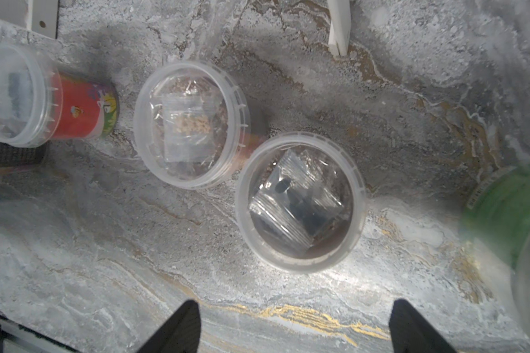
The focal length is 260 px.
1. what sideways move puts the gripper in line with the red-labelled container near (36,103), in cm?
left by 18.1
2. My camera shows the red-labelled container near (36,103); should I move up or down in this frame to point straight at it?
up
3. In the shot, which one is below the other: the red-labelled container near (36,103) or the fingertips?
the fingertips
